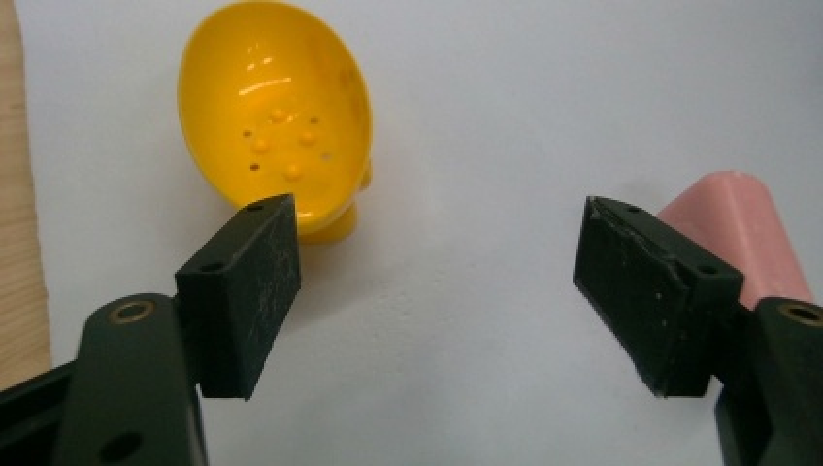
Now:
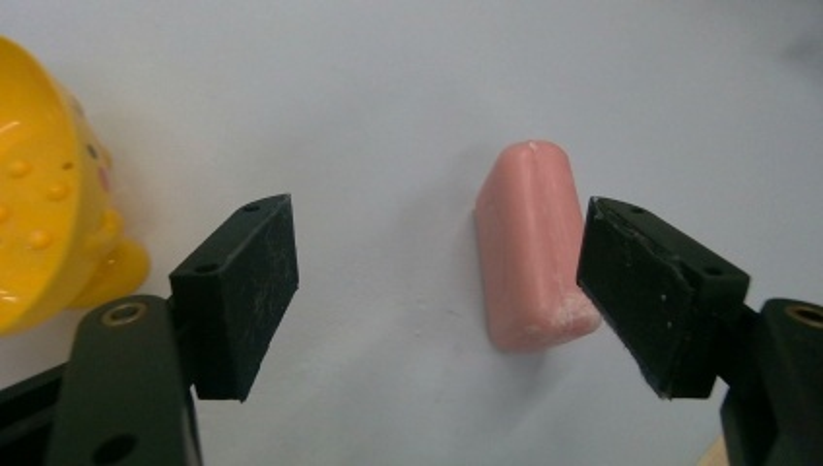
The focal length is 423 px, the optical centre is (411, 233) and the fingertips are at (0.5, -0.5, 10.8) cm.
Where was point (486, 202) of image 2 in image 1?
[677, 220]
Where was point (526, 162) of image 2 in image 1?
[732, 186]
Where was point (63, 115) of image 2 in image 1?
[321, 78]
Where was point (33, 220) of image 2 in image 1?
[289, 156]
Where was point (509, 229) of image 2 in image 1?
[716, 240]
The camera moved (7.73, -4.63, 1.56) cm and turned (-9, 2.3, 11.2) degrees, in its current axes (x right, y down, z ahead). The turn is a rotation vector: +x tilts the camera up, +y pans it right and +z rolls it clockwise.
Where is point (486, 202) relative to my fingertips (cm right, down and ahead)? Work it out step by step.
Same point in image 1: (677, 220)
Lens distortion: small
Without the rotation = (677, 220) rotated by (9, -2.3, -11.2) degrees = (647, 104)
Shift in x = 647 - 486 = 161 px
Pixels from centre = 647 - 411 = 236 px
Depth = (focal length * move right - pixels from centre * move ahead) / shift = (423 * 7.73 - 236 * 1.56) / 161 = (3269.79 - 368.16) / 161 = 2901.63 / 161 = 18.0 cm
Right of the camera = (x - centre x) * depth / focal length = (486 - 411) * 18.0 / 423 = 3.2 cm
Down from the camera = (y - centre y) * depth / focal length = (202 - 233) * 18.0 / 423 = -1.3 cm
Offset = (right, down, depth) - fingertips = (3.2, -1.3, 18.0) - (0.5, -0.5, 10.8) = (2.7, -0.8, 7.2) cm
Between the fingers? no
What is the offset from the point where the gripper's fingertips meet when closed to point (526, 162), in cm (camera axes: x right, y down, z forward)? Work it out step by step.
Same point in image 1: (732, 186)
Lens distortion: small
Without the rotation = (732, 186) rotated by (9, -2.3, -11.2) degrees = (697, 58)
Shift in x = 697 - 526 = 171 px
Pixels from centre = 697 - 411 = 286 px
Depth = (focal length * move right - pixels from centre * move ahead) / shift = (423 * 7.73 - 286 * 1.56) / 171 = (3269.79 - 446.16) / 171 = 2823.63 / 171 = 16.5 cm
Right of the camera = (x - centre x) * depth / focal length = (526 - 411) * 16.5 / 423 = 4.5 cm
Down from the camera = (y - centre y) * depth / focal length = (162 - 233) * 16.5 / 423 = -2.8 cm
Offset = (right, down, depth) - fingertips = (4.5, -2.8, 16.5) - (0.5, -0.5, 10.8) = (4.0, -2.3, 5.7) cm
Between the fingers? no
